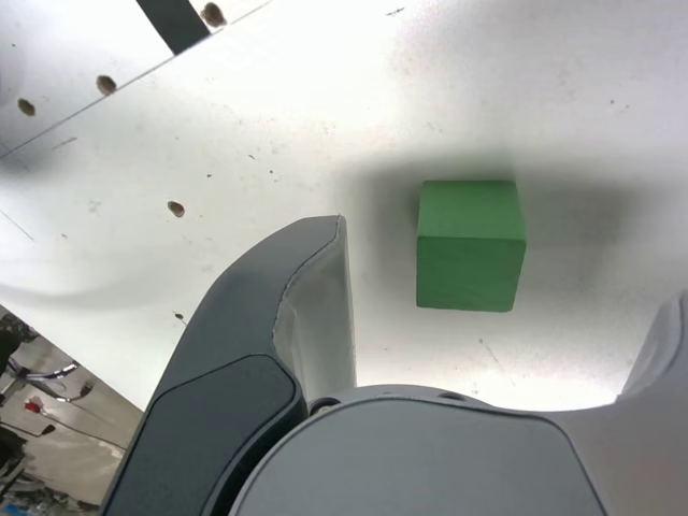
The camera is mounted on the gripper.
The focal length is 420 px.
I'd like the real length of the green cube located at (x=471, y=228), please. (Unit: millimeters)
around 54 mm
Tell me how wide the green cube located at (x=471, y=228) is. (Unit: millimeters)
around 38 mm
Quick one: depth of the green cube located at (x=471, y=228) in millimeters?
around 158 mm
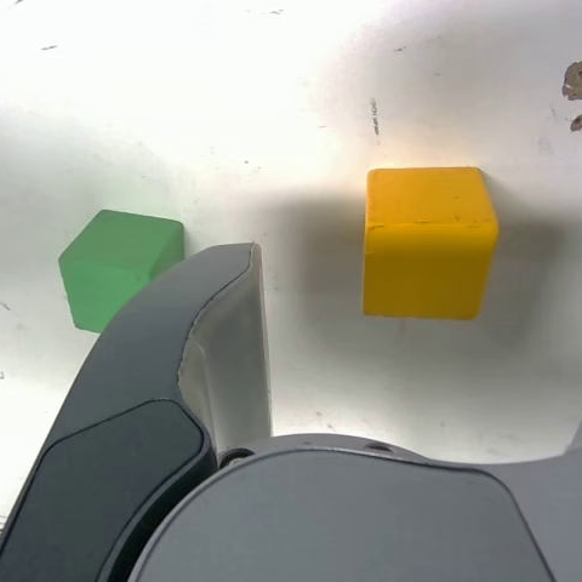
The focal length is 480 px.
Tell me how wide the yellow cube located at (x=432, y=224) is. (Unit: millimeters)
around 39 mm
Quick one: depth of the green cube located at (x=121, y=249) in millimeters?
around 196 mm
